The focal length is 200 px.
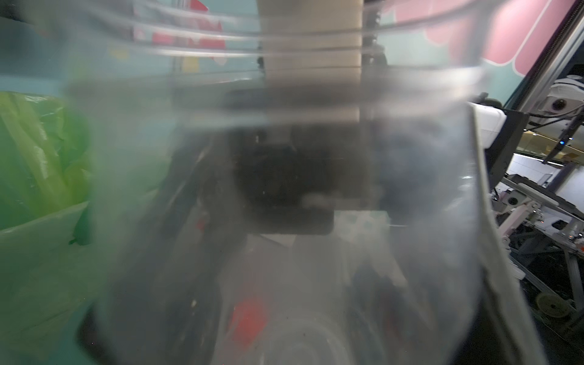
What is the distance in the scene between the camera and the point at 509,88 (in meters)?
0.526

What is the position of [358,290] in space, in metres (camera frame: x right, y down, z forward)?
(0.025, 0.042, 0.081)

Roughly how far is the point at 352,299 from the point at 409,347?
2.1 cm

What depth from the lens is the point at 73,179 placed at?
242 mm

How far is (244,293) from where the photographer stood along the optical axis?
5.9cm

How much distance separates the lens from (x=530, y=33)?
486 millimetres

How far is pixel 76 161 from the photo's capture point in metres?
0.243

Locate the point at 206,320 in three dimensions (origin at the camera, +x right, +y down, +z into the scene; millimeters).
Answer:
(-30, 46, 70)

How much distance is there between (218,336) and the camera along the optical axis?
0.235ft

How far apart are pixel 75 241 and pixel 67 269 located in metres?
0.021

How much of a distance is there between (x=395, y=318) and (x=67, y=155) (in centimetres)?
35.4

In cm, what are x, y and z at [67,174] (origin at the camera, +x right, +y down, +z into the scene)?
(-26.9, -0.3, 23.9)

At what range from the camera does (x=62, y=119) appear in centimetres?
24.2

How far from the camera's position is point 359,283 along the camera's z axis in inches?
2.25

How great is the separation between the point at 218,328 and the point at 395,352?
0.055 m

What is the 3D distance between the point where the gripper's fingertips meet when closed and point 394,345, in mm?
47

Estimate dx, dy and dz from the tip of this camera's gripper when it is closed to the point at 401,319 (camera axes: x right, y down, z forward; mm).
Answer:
(26, -18, -46)

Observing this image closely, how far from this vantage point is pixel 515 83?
52.0 centimetres

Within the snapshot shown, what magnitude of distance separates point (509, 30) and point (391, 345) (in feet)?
2.478
